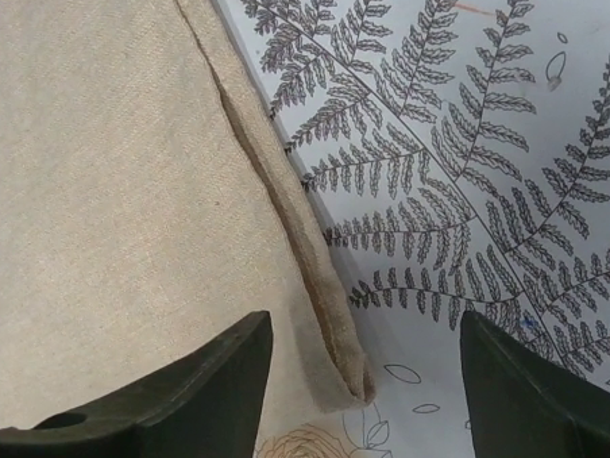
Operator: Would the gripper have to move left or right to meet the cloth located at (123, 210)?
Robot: left
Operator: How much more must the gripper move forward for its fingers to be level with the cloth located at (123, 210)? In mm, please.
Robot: 58 mm
